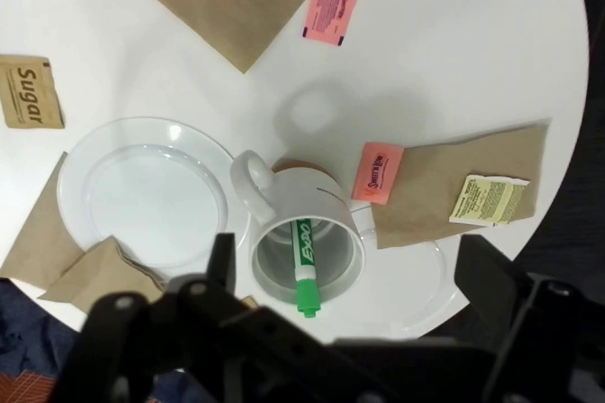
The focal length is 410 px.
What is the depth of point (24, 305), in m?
0.752
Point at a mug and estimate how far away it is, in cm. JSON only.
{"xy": [290, 195], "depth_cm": 31.7}
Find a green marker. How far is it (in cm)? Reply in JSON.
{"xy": [305, 273], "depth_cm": 32.6}
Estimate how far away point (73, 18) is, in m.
0.324
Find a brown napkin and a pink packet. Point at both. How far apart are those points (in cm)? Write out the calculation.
Brown napkin: pixel (502, 154), depth ≈ 39.2 cm
Pink packet: pixel (382, 154), depth ≈ 38.7 cm
Difference in the image plane ≈ 11.5 cm
Depth difference = 39.2 - 38.7 = 0.5 cm
Distance = √(difference in the image plane² + depth difference²) = √(11.5² + 0.5²) = 11.5 cm
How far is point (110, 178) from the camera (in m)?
0.386
